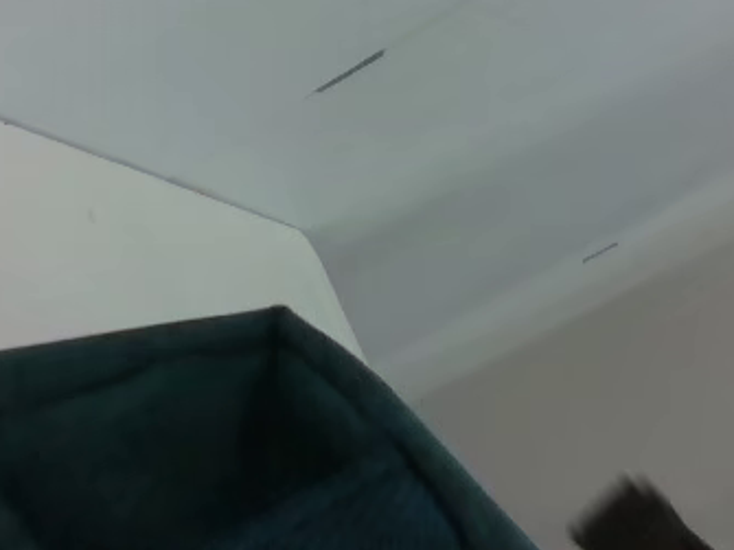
How far away does the surface at column 612, row 5 sit from the point where this was shot?
It's roughly 770 millimeters from the lens.
Which has the lower depth value, the surface at column 621, row 345 or the surface at column 12, row 145?
The surface at column 12, row 145, I think.
From the surface at column 627, row 272, how far is the surface at column 472, row 380?
roughly 235 millimeters
Depth estimate for the surface at column 588, row 73, please.
Somewhere near 862 millimeters.
At what distance from the camera does the surface at column 627, row 272 appear?
It's about 1469 millimeters away.
Tell me the distance between the surface at column 12, row 145 and the surface at column 612, row 5.
Roughly 355 millimeters in a straight line.
What's the z-distance of the surface at column 472, row 380 from the camera?
Depth: 1587 millimeters.
